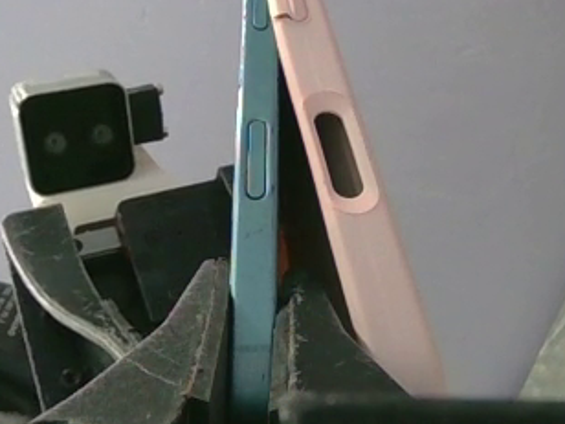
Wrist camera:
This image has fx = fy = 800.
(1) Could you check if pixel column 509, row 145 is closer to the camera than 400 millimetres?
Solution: No
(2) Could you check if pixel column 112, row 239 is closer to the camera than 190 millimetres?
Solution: No
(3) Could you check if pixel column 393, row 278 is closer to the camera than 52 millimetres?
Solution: No
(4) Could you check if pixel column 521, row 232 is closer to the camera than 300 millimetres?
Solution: No
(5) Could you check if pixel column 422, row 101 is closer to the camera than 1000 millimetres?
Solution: Yes
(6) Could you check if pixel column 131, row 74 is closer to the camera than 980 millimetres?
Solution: Yes
